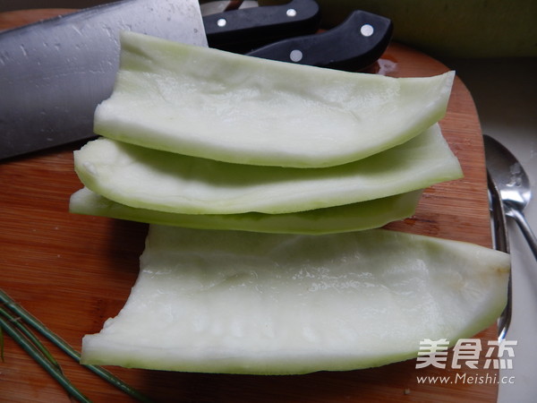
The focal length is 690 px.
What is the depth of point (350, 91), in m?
0.398
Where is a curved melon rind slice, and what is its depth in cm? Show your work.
Pixel: (296, 301)
Endpoints: (85, 337), (507, 279)
Span in pixels = sqrt((507 - 85)**2 + (337 - 279)**2) = 426 px
Real span ~ 23.3 cm
Depth = focal length * real span / span in pixels = 690 * 23.3 / 426 = 37.7 cm
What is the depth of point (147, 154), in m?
0.395
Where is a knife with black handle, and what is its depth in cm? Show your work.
Pixel: (336, 44)
Endpoints: (249, 55), (392, 31)
Span in pixels = sqrt((392 - 249)**2 + (55 - 31)**2) = 145 px
Real span ~ 9.9 cm
Depth = focal length * real span / span in pixels = 690 * 9.9 / 145 = 47.1 cm
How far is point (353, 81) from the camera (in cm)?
39.9
